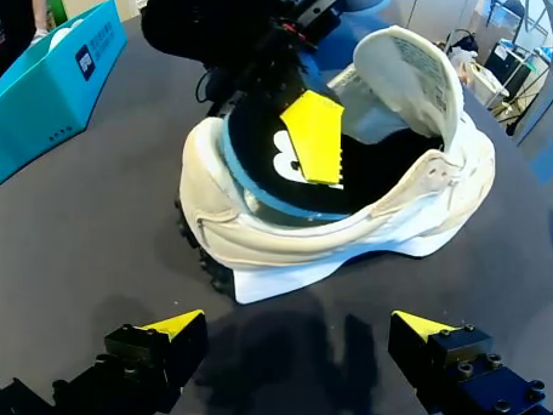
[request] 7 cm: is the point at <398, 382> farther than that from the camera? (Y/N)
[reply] Y
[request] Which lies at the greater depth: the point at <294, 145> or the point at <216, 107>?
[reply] point at <216, 107>
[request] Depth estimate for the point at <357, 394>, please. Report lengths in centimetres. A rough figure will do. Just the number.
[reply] 14
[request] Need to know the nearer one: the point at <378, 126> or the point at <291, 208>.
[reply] point at <291, 208>
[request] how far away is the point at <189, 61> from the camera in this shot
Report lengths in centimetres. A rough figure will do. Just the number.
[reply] 36
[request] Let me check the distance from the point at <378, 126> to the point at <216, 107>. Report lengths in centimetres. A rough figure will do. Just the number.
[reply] 12
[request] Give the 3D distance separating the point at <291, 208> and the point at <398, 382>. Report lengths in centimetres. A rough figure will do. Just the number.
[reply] 16
